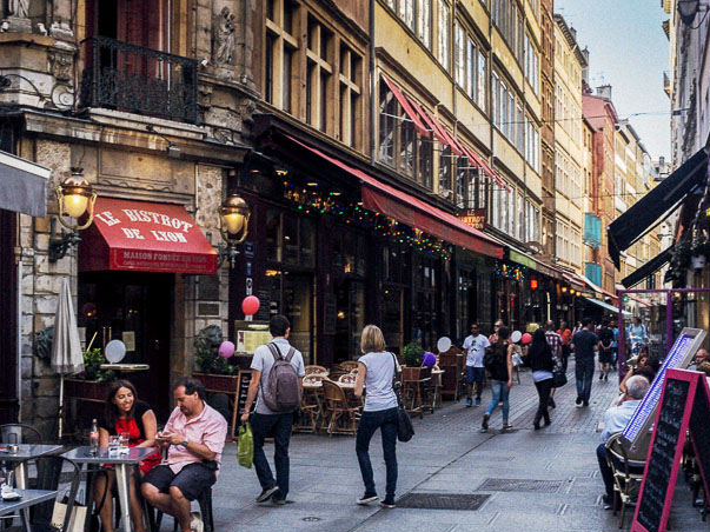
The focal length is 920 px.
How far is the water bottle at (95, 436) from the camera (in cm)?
748.0
